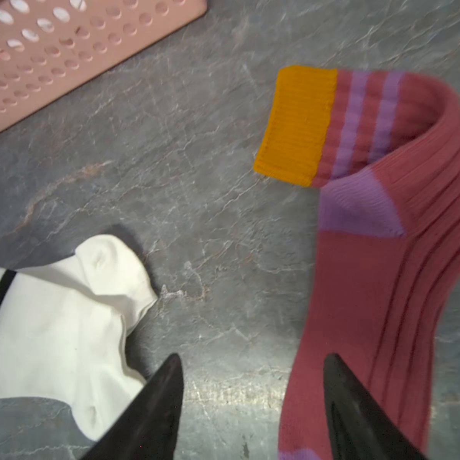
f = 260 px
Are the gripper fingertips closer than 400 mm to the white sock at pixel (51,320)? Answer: yes
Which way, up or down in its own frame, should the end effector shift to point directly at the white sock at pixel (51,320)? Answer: down
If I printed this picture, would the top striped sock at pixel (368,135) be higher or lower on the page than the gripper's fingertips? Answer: higher
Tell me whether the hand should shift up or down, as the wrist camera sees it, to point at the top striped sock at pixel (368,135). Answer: up
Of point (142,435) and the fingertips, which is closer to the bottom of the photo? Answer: point (142,435)
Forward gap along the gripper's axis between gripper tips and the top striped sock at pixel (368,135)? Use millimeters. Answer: about 98 mm
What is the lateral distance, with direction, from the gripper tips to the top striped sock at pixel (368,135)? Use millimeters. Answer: 69 mm to the right
